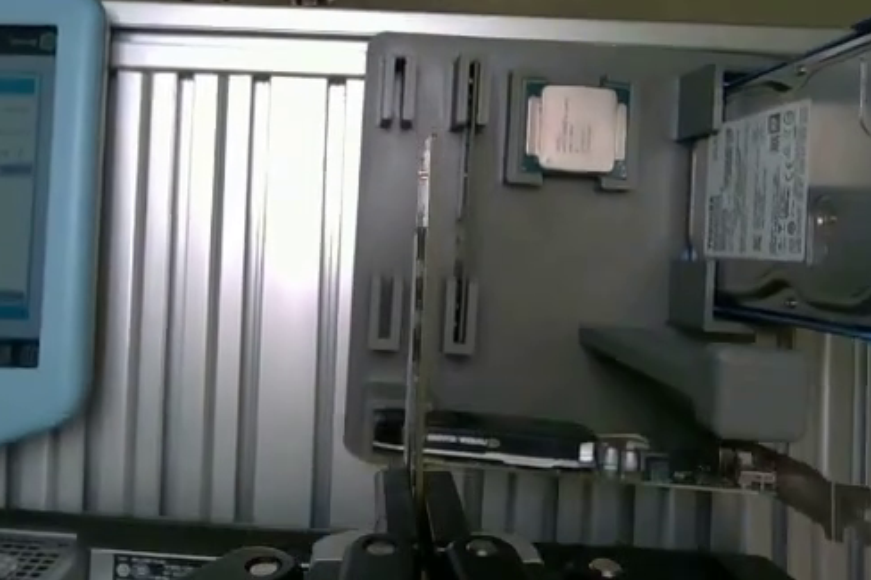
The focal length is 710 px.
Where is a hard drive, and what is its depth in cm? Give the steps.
Location: (805, 197)
Opposite edges: (809, 56), (809, 325)
Apparent size = 325 - 56 = 269 px
Real size ≈ 10.3 cm
Distance from the camera = focal length * real size / apparent size = 710 * 10.3 / 269 = 27.2 cm
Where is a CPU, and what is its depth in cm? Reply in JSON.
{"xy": [575, 125], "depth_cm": 34.6}
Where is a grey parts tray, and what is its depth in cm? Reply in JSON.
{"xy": [538, 320], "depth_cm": 35.6}
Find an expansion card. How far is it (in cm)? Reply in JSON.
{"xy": [538, 443], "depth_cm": 28.1}
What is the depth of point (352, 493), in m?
0.362
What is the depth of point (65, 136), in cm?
33.0
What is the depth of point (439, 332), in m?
0.351
